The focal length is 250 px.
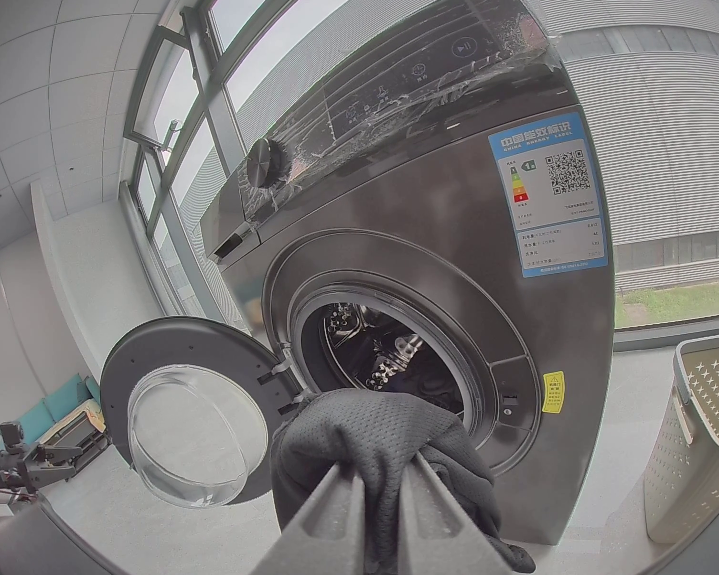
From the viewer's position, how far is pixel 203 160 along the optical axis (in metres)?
1.672

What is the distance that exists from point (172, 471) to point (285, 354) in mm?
392

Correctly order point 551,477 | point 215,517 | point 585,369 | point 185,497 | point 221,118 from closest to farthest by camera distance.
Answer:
point 585,369, point 551,477, point 185,497, point 215,517, point 221,118

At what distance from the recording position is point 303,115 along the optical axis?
22.8cm

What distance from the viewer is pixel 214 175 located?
1634 millimetres

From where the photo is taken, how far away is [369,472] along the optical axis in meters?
0.061

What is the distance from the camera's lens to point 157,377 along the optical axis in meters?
0.368

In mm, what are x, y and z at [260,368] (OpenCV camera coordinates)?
(-183, 146, 424)

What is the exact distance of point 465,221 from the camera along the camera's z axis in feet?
0.600

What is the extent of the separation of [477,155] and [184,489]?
741mm

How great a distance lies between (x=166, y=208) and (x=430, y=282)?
10.322ft

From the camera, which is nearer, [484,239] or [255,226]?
[484,239]

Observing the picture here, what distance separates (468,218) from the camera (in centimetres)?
18.0

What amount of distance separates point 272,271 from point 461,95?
0.319 m

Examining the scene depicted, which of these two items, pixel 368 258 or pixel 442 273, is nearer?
pixel 442 273

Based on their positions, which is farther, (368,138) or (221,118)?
(221,118)

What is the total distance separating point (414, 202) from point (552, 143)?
0.372 ft

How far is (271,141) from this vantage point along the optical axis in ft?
0.844

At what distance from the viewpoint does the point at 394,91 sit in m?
0.165

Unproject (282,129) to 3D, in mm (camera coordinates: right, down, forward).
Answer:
(-88, -179, 252)

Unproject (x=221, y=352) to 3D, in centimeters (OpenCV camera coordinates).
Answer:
(-24.8, 11.1, 40.4)

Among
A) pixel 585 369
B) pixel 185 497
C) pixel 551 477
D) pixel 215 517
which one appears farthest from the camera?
pixel 215 517

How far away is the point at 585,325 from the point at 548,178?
11.7 centimetres
